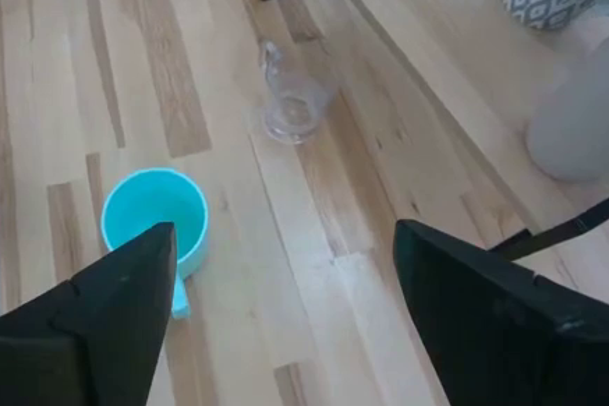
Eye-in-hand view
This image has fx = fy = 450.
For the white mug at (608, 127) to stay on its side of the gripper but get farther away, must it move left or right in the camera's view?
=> right
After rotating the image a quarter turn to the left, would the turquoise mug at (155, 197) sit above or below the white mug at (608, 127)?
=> below
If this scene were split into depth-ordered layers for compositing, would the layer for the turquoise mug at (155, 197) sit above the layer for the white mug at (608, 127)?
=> no
